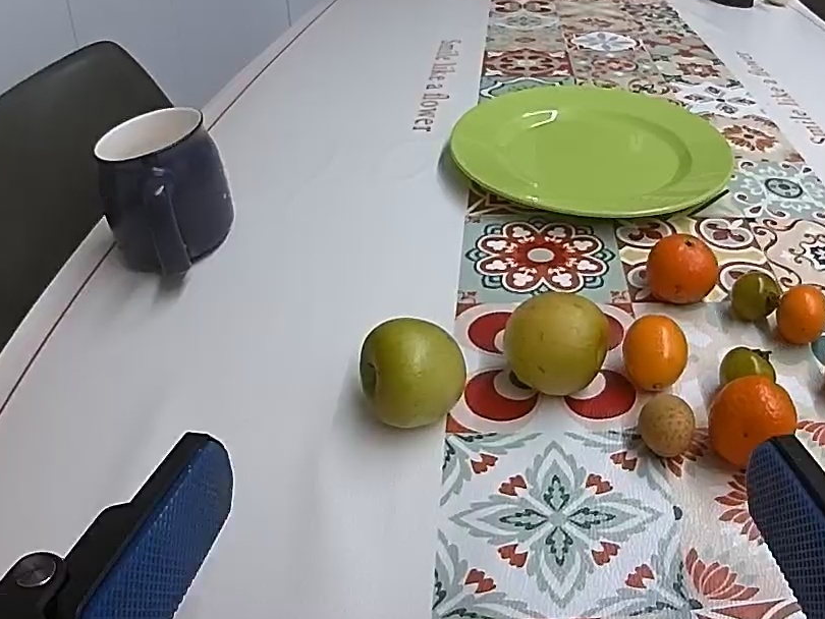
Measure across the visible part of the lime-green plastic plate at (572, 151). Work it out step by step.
Physical span ~ 22.0 cm
Edges: (450, 140), (732, 163)
Span in pixels = sqrt((732 - 450)**2 + (163 - 140)**2) = 283 px
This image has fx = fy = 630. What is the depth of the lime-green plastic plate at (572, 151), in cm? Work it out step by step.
Distance from the camera = focal length * physical span / span in pixels = 630 * 22.0 / 283 = 49.0 cm
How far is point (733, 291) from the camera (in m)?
0.338
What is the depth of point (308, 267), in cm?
38.7
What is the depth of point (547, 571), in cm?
22.6
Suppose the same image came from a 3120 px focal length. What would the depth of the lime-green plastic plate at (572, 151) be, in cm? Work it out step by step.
Distance from the camera = focal length * physical span / span in pixels = 3120 * 22.0 / 283 = 242.5 cm
